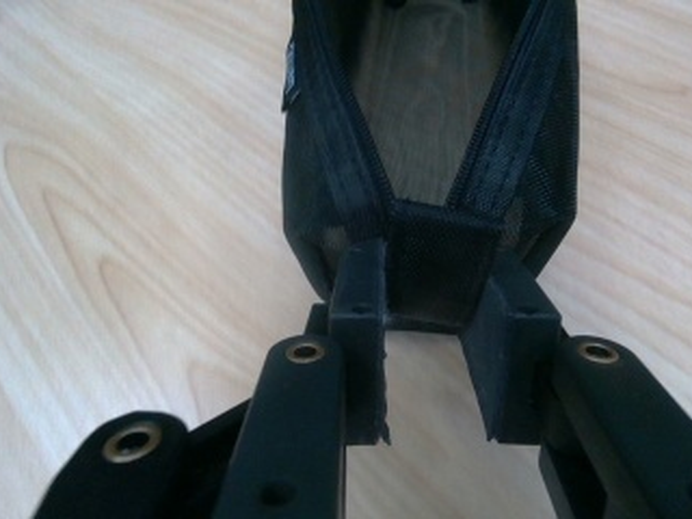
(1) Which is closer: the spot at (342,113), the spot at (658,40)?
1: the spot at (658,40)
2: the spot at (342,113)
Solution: 2
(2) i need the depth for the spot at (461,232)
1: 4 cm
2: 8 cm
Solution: 2
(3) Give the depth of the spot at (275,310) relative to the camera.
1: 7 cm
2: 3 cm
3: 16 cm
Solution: 3
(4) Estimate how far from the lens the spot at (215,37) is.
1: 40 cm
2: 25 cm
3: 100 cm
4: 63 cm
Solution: 2
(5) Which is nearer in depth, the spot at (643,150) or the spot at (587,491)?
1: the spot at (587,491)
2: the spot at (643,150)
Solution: 1
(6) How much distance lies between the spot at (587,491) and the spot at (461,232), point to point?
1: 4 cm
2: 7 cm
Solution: 1
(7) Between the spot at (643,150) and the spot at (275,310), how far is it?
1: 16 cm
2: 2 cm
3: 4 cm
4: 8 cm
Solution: 1
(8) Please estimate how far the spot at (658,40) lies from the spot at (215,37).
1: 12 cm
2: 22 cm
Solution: 2
